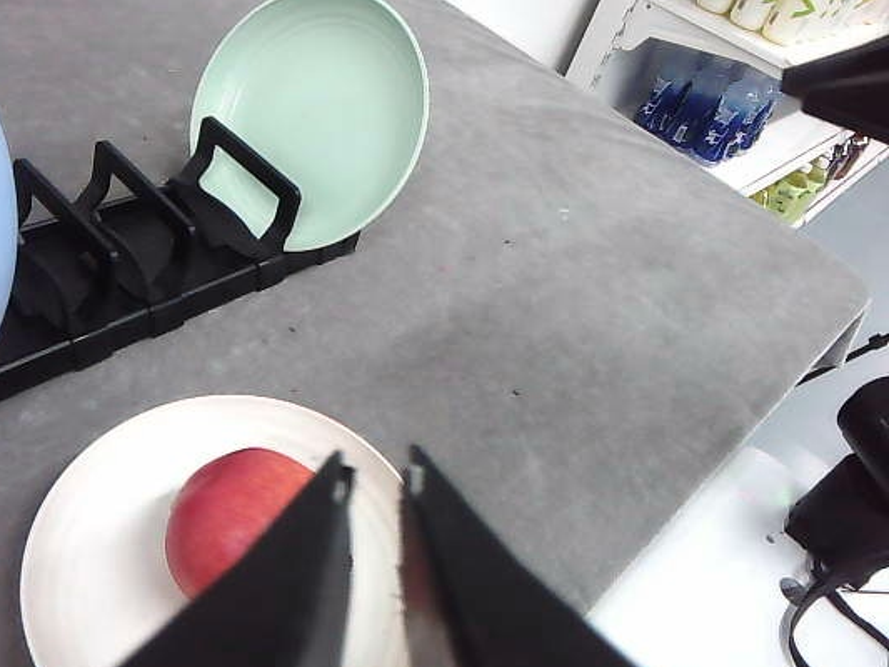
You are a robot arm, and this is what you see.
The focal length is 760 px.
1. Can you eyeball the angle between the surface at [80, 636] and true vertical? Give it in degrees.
75
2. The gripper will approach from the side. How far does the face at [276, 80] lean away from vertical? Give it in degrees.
39
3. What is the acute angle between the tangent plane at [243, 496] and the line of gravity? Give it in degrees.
77
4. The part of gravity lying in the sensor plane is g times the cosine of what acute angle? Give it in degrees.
40
